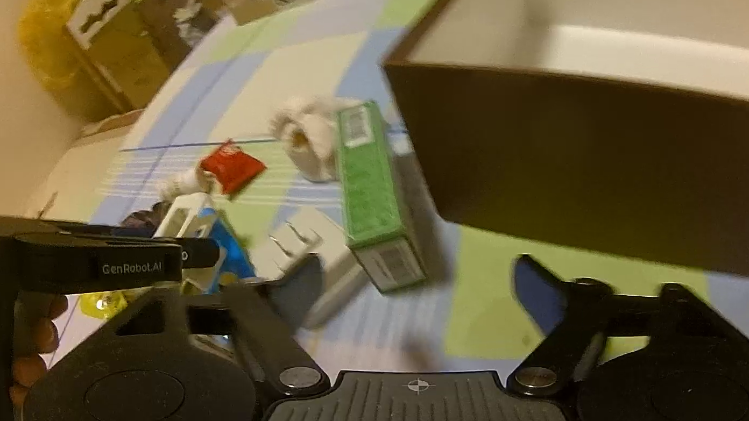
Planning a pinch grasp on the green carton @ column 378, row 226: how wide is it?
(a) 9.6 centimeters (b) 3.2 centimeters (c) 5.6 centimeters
b
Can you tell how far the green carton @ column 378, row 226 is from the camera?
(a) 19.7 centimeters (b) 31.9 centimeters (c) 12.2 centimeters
a
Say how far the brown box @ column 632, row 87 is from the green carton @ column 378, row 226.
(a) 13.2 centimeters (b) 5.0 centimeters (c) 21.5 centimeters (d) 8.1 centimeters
a
